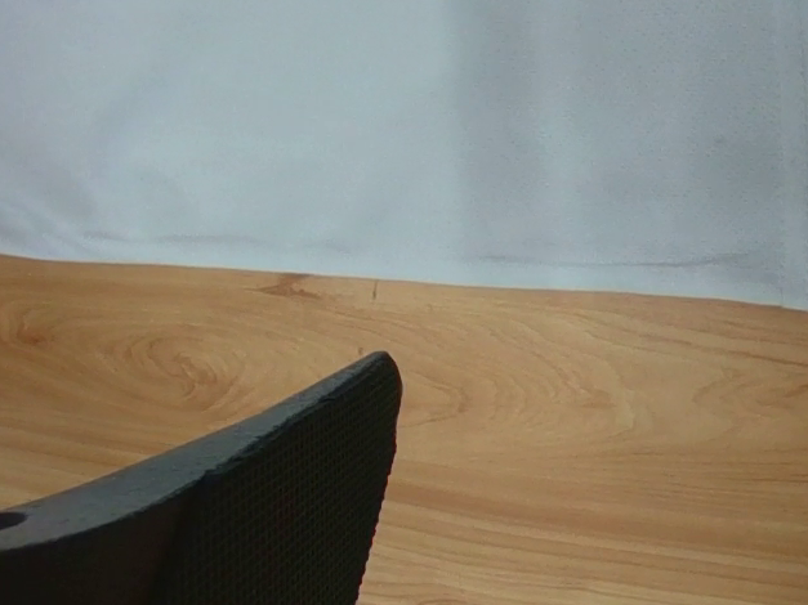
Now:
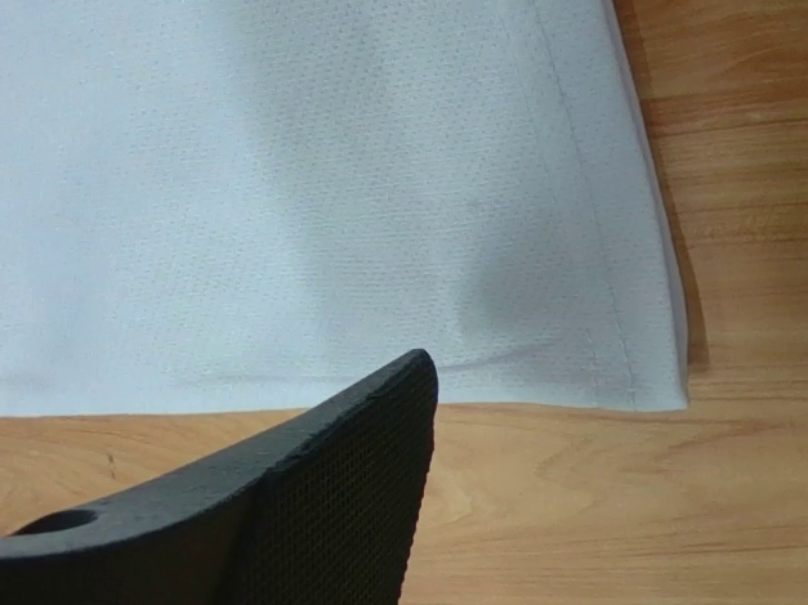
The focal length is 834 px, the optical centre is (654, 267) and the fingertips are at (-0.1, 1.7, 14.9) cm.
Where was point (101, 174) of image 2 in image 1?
[450, 98]
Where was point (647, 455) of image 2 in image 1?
[782, 391]
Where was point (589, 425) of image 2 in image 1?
[743, 361]
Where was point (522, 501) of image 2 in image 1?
[675, 421]
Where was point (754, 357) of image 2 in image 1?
out of view
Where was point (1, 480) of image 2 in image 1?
[267, 360]
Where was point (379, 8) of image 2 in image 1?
out of view
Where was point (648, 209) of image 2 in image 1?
out of view
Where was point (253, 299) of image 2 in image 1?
[533, 196]
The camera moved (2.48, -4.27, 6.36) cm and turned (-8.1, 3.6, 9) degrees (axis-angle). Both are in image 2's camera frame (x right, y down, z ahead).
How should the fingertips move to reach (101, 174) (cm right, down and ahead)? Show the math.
Same point in image 1: (450, 98)
Lens distortion: small
Corrected for the turn = (450, 98) rotated by (8.1, -3.6, -9) degrees = (350, 8)
Disparity in x = 350 - 101 = 249 px
Pixels from centre = 350 - 654 = -304 px
Depth = (focal length * move right - pixels from centre * move ahead) / disparity = (834 * 2.48 - (-304) * 6.36) / 249 = (2068.32 - (-1933.44)) / 249 = 4001.76 / 249 = 16.1 cm
Right of the camera = (x - centre x) * depth / focal length = (101 - 654) * 16.1 / 834 = -10.7 cm
Down from the camera = (y - centre y) * depth / focal length = (174 - 267) * 16.1 / 834 = -1.8 cm
From the fingertips = (right, down, depth) - fingertips = (-10.7, -1.8, 16.1) - (-0.1, 1.7, 14.9) = (-10.6, -3.5, 1.2) cm
Is that point where the fingertips would close? no
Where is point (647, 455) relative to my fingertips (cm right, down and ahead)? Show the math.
Same point in image 1: (782, 391)
Lens distortion: small
Corrected for the turn = (782, 391) rotated by (8.1, -3.6, -9) degrees = (736, 255)
Disparity in y = 255 - 455 = -200 px
Pixels from centre = 255 - 267 = -12 px
Depth = (focal length * move down - pixels from centre * move ahead) / disparity = (834 * (-4.27) - (-12) * 6.36) / (-200) = (-3561.18 - (-76.32)) / (-200) = -3484.86 / (-200) = 17.4 cm
Right of the camera = (x - centre x) * depth / focal length = (647 - 654) * 17.4 / 834 = -0.1 cm
Down from the camera = (y - centre y) * depth / focal length = (455 - 267) * 17.4 / 834 = 3.9 cm
From the fingertips = (right, down, depth) - fingertips = (-0.1, 3.9, 17.4) - (-0.1, 1.7, 14.9) = (0.0, 2.2, 2.5) cm
Is that point where the fingertips would close? no
